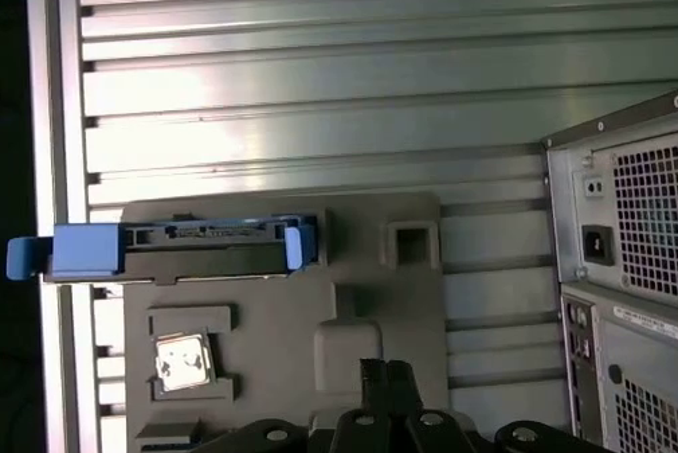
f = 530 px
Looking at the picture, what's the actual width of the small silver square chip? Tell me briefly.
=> It measures about 3.5 centimetres.
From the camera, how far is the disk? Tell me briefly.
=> It's 21.4 centimetres away.
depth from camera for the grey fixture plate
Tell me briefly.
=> I'd estimate 36.3 centimetres.
